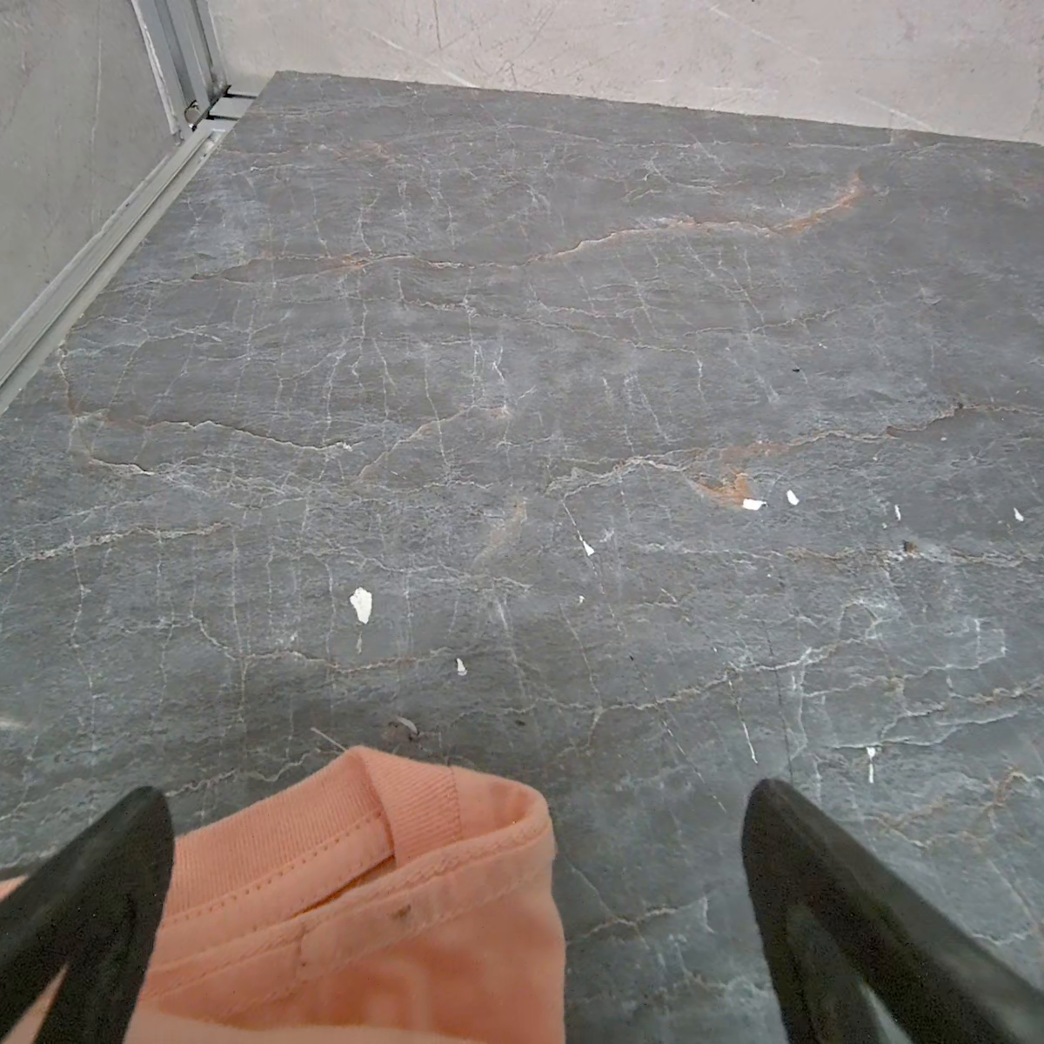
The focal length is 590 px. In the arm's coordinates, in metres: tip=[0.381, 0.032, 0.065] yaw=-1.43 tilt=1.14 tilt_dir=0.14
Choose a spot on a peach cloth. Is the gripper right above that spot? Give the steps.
Peach cloth: at (358, 907)
Spot straight below the gripper: (454, 867)
Offset right in the image ≈ -0.019 m
Offset up in the image ≈ -0.006 m
Image right, in the arm's axes = (cos(yaw), sin(yaw)) = (cos(-1.43), sin(-1.43)) = (0.140, -0.990)
Image up, in the arm's axes = (-sin(yaw), cos(yaw)) = (0.990, 0.140)
Move = offset right × image right + offset up × image up = -0.019 × (0.140, -0.990) + (-0.006) × (0.990, 0.140) = (-0.009, 0.018) m
New position = tip + move = (0.381, 0.032) + (-0.009, 0.018) = (0.372, 0.050) m
Length of the move = √((-0.009)² + 0.018²) = 0.02012 m
Lined up (within 0.02 m)? 0.02012 ≥ 0.02, so no
